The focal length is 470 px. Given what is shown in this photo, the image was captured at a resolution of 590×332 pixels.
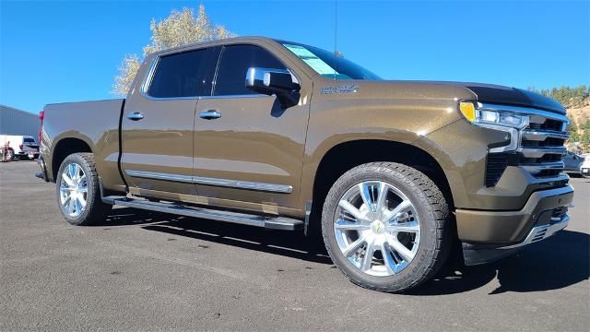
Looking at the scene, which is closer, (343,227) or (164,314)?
(164,314)

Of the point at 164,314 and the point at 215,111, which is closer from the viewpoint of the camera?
the point at 164,314

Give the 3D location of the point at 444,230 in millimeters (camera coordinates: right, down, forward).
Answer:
(1022, 437, 3205)

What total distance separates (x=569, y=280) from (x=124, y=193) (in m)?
4.57

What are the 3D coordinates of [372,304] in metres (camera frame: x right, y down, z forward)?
(0.52, 0.92, 3.13)

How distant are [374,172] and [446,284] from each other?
3.45ft

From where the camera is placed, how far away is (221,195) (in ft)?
14.5

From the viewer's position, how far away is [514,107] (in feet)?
10.4

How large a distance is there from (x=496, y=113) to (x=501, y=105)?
9cm

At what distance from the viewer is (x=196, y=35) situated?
1305 inches

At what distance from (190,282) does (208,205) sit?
119 centimetres

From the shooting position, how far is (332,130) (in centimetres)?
367

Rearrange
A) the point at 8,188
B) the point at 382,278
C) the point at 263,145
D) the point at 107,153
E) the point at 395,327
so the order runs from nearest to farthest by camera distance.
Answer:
the point at 395,327 < the point at 382,278 < the point at 263,145 < the point at 107,153 < the point at 8,188

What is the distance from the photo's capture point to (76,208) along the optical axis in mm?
5727

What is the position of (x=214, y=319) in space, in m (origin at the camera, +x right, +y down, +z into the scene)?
(-0.49, 0.92, 2.83)

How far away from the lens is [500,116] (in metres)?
3.10

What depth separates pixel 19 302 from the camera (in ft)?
10.0

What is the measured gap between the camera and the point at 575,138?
43.2 metres

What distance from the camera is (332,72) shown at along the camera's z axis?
13.8 ft

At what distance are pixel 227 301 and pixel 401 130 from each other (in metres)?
1.68

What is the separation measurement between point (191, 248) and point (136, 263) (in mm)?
677

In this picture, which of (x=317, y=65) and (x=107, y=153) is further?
(x=107, y=153)

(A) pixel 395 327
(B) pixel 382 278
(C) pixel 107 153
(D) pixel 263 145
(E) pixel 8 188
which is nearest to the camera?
(A) pixel 395 327
